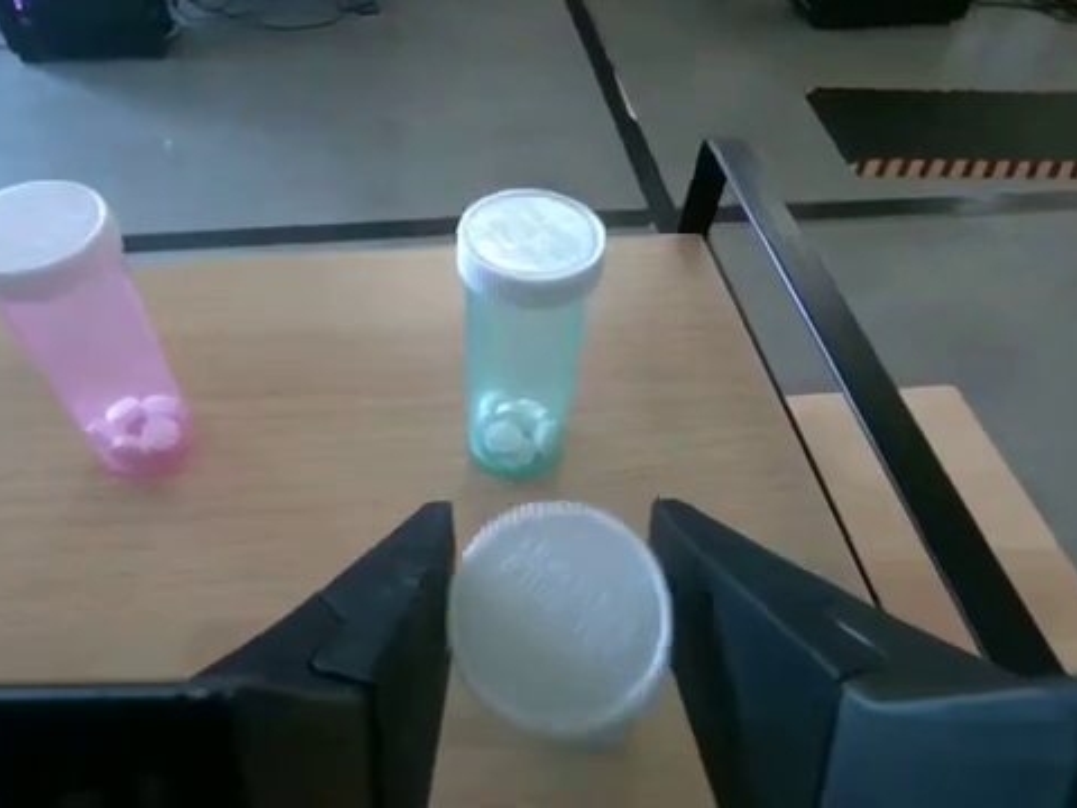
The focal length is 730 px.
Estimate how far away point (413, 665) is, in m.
0.072
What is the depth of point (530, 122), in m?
2.223
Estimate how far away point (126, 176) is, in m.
1.993
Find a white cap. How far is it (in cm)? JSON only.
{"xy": [528, 234], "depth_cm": 12.7}
